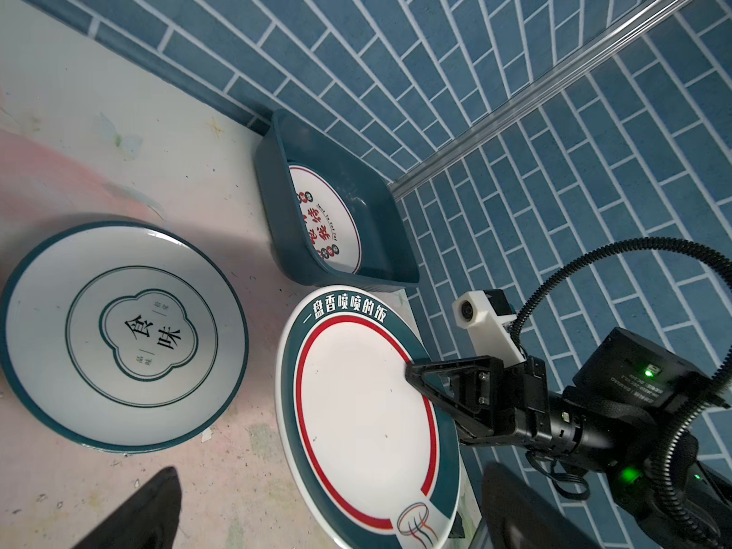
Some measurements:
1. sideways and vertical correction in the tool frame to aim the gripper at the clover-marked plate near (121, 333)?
left by 16.6 cm, down by 4.6 cm
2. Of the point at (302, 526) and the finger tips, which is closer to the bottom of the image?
the point at (302, 526)
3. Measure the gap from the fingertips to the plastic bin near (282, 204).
approx. 35.3 cm
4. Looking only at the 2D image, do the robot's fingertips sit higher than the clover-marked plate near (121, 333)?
no
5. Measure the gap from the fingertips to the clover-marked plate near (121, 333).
approx. 23.0 cm
